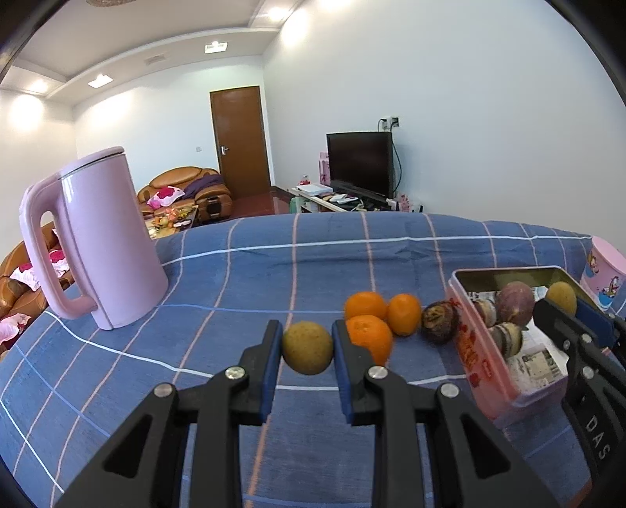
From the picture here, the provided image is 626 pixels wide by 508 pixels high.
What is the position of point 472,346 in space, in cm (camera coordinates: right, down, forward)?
(13.3, 6.4, 15.1)

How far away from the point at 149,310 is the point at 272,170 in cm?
416.3

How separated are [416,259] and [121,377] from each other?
350 mm

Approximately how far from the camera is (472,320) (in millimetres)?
157

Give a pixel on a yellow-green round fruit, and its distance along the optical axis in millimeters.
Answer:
(307,350), 103 millimeters

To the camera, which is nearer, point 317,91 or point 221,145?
point 317,91

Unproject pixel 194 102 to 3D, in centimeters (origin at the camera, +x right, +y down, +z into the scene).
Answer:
(-186.3, -274.4, 298.0)

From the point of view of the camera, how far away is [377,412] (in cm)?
6.2

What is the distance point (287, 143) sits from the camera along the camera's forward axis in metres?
3.08

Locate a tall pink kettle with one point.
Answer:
(98,242)

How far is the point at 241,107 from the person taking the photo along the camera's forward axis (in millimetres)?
3347

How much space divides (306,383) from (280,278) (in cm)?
14.0

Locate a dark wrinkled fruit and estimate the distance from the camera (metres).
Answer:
(440, 322), 0.180 metres

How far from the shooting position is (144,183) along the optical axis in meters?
3.15

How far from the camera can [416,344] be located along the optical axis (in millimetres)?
192

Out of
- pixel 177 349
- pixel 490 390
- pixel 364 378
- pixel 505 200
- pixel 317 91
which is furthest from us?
pixel 317 91

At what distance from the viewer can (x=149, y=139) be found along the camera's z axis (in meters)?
2.90

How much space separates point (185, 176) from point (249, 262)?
11.874 ft

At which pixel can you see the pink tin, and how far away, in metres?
(475, 360), 0.142 metres

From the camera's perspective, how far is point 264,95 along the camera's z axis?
339.6 centimetres
